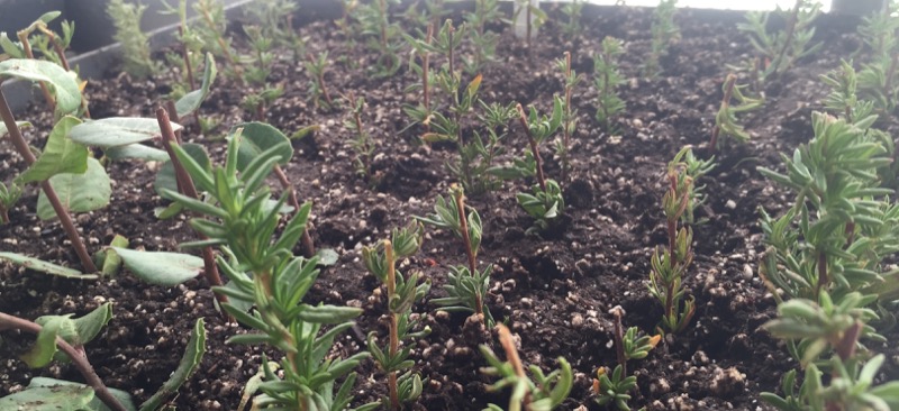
From the camera, how far is the green leaf at <117, 131>? 32.4 centimetres
From the camera, how far is the thin bare stem at <192, 193>? 31.6 centimetres
From the camera, how far is the plant cutting at <673, 254>? 34.9 centimetres
From the camera, how far is the small green seedling at <462, 275>? 34.7 centimetres
